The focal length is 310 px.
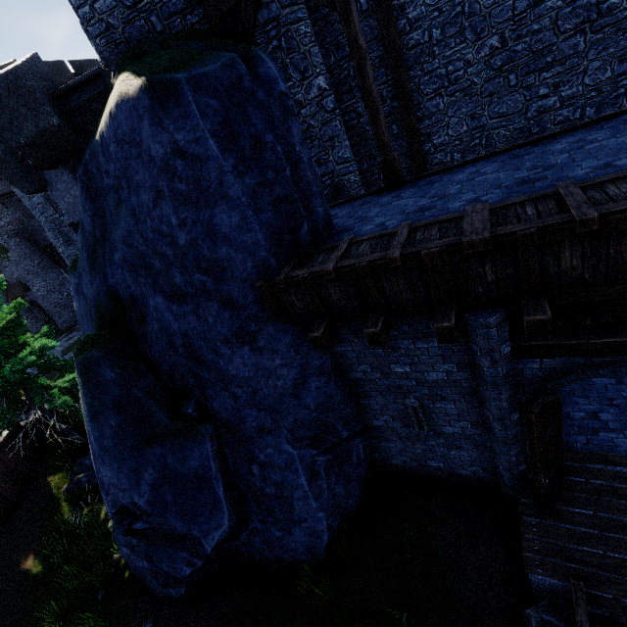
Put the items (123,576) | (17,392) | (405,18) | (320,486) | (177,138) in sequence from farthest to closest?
(17,392)
(123,576)
(405,18)
(320,486)
(177,138)

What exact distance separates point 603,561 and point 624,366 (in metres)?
3.13

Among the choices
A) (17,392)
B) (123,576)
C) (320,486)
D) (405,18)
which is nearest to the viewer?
(320,486)

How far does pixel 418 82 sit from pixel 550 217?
7329mm

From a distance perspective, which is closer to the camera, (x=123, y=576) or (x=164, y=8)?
(x=164, y=8)

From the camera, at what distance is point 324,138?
29.2 feet

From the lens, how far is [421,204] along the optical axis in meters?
5.62

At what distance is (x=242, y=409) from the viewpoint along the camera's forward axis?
6.41 meters

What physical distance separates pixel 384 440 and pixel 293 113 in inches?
281

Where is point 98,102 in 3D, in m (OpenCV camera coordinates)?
(-5.36, -5.26, 7.81)

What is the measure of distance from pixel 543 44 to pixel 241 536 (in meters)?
13.4

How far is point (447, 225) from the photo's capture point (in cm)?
444

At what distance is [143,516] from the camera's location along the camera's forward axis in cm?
689

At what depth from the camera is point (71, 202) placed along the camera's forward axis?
32.4ft

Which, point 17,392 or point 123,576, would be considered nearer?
point 123,576

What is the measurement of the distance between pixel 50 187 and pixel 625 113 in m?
14.6

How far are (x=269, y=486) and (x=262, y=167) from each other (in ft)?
21.0

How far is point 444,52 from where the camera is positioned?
802 centimetres

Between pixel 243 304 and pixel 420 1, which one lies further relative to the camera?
pixel 420 1

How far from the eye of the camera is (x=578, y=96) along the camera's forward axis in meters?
7.61

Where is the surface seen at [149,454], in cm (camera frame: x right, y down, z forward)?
(-354, 304, 677)

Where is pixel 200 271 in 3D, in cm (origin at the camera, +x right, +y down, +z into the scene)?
(-214, -79, 594)

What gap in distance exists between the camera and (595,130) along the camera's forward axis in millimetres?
5156
